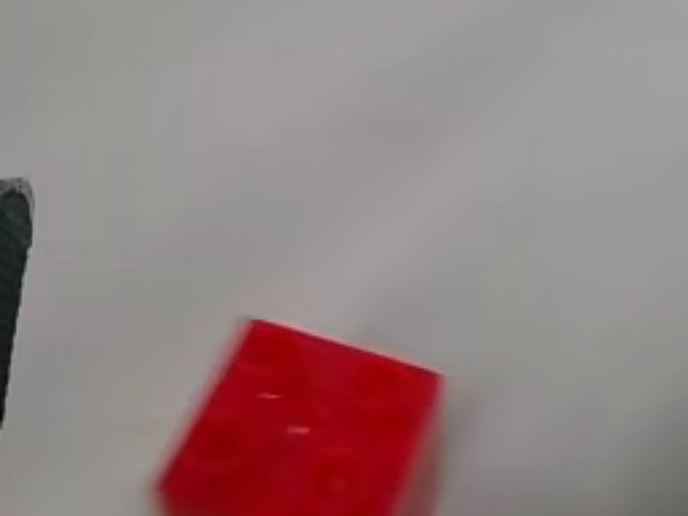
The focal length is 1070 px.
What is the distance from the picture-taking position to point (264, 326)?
0.482ft

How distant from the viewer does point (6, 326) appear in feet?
0.309

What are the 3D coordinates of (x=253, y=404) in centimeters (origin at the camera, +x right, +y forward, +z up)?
(-1.2, 14.0, -1.9)

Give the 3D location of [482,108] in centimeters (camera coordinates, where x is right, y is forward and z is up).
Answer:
(2.9, 22.6, 3.2)

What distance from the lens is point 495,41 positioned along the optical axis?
9.56 inches

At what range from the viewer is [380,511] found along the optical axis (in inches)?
5.12

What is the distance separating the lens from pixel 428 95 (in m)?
0.230

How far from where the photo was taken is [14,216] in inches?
3.74

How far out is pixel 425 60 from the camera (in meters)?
0.239

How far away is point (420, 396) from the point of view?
0.457ft

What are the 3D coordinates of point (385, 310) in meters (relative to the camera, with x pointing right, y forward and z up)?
(0.007, 0.179, -0.008)

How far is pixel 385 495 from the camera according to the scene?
13.1 centimetres
